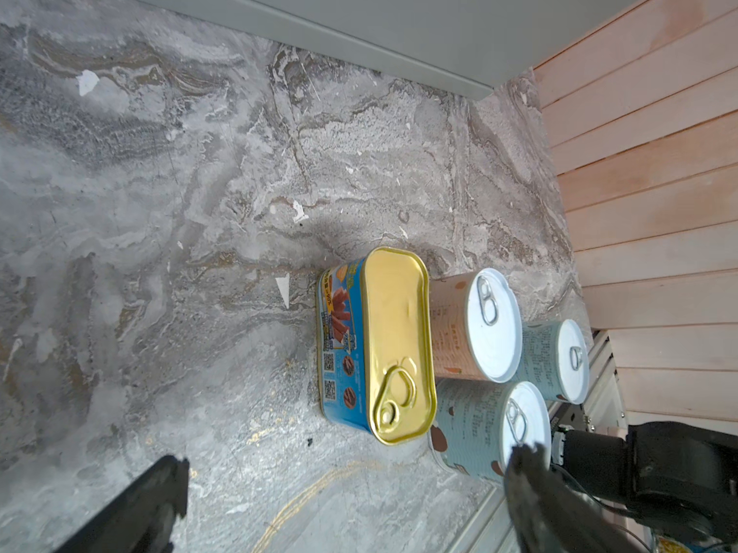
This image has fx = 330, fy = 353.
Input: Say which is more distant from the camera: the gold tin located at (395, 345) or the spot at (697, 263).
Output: the spot at (697, 263)
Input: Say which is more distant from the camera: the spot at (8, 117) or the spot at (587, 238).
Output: the spot at (587, 238)
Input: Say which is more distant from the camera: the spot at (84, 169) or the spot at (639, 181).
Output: the spot at (639, 181)
